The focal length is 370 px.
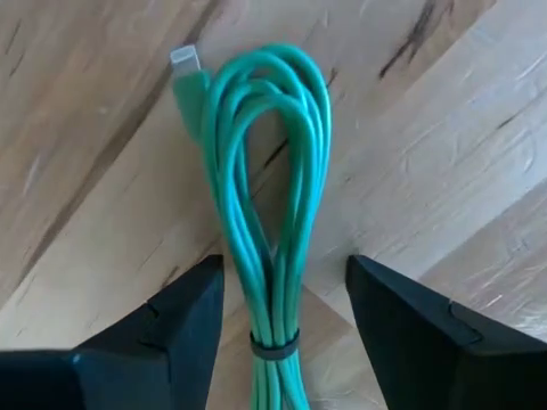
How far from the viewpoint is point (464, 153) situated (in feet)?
0.30

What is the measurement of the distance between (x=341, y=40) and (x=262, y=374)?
0.09 meters

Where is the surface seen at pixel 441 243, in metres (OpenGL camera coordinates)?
(0.046, -0.010, -0.102)

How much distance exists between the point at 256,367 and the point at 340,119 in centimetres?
7.4

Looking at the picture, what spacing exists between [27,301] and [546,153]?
0.15 meters

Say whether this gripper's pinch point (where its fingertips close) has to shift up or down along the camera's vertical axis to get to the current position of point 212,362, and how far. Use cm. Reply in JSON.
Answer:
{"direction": "down", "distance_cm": 1.9}

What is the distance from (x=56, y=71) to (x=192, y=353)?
0.07 m

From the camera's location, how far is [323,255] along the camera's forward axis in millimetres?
104

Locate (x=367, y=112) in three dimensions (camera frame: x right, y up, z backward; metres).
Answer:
(0.022, 0.022, -0.089)

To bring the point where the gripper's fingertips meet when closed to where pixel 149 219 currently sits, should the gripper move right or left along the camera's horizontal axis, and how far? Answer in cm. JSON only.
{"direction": "left", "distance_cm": 4.0}

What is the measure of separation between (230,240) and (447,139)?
0.191 feet

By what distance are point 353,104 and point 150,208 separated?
2.34 inches

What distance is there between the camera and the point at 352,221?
0.328 ft

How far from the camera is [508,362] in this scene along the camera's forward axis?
0.05 metres

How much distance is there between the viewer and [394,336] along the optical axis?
0.08m

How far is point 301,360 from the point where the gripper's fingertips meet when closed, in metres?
0.03

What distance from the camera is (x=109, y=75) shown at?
87 mm

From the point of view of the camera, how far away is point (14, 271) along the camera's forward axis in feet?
0.35

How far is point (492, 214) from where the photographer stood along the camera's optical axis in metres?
0.10

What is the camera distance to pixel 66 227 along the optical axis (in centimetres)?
10.2

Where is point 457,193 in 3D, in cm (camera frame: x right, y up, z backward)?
(4.7, 0.3, -9.6)

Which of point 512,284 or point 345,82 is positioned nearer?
point 345,82

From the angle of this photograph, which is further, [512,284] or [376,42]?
[512,284]

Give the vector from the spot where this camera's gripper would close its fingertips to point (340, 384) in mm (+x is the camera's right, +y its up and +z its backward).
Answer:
(16, -41, -13)
